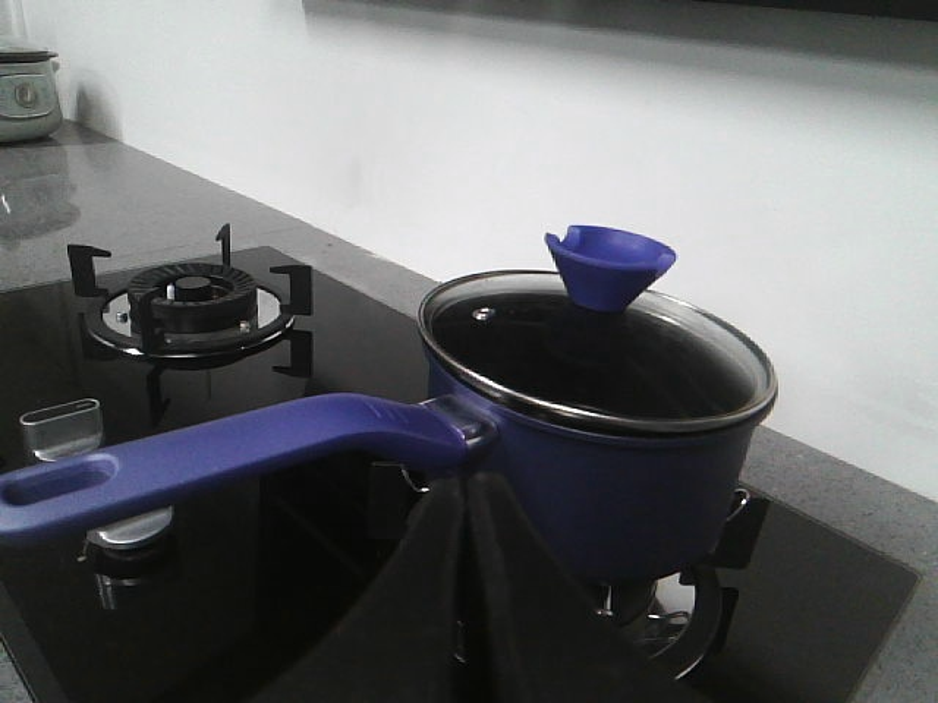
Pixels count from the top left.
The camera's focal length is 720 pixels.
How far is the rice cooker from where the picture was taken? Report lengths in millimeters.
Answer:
1217
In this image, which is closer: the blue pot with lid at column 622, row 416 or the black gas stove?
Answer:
blue pot with lid
